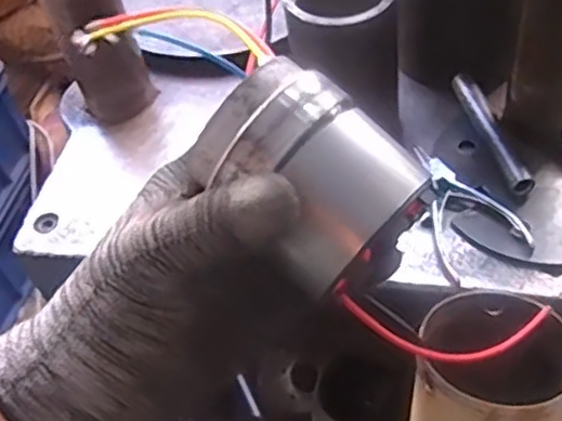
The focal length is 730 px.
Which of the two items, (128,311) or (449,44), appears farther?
(449,44)

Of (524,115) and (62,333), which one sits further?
(524,115)

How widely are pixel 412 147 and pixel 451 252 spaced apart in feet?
0.370

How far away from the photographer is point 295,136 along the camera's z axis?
0.267m

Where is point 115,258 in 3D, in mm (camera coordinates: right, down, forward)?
(-60, 18, 274)

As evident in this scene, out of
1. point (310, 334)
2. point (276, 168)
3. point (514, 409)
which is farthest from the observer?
point (310, 334)

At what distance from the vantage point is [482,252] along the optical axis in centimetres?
56.5

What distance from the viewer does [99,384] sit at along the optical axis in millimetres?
286

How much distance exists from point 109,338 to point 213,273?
0.147 ft

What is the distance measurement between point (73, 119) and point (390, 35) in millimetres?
328

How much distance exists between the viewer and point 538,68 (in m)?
0.583

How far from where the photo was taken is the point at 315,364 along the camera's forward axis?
92.5 cm

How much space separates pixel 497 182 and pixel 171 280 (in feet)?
1.331

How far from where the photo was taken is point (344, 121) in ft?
0.907

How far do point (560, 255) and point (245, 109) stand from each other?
14.14 inches

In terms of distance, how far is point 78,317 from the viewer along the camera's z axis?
28.1 centimetres

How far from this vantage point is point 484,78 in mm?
659

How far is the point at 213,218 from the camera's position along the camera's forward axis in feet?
0.851

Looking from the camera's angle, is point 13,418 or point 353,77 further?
point 353,77

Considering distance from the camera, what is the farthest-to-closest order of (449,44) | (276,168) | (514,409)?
(449,44) → (514,409) → (276,168)

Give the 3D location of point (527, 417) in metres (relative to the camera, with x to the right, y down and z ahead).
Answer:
(0.105, 0.088, 0.297)

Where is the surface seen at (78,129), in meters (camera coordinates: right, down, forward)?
(-0.191, -0.076, 0.725)

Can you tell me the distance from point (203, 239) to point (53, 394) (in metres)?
0.089
